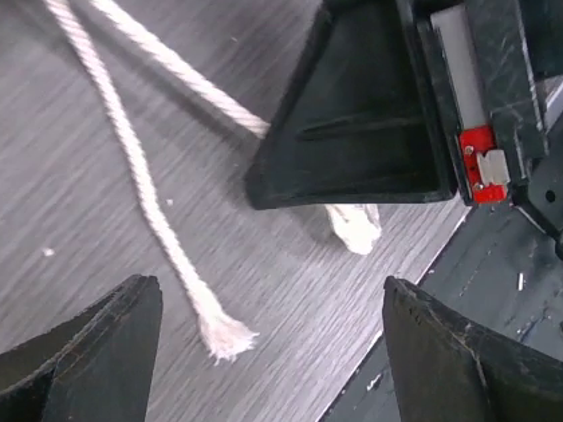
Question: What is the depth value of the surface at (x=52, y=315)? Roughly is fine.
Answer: 0.20 metres

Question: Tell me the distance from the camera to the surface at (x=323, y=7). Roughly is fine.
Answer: 0.15 metres

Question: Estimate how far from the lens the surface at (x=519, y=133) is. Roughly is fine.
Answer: 0.12 metres

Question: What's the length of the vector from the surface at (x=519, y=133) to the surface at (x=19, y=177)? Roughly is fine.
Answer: 0.17 metres

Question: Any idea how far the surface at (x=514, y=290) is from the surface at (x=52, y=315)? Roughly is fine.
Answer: 0.21 metres

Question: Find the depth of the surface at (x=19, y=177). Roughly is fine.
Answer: 0.20 metres

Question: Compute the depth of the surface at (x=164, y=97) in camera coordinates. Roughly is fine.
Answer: 0.22 metres

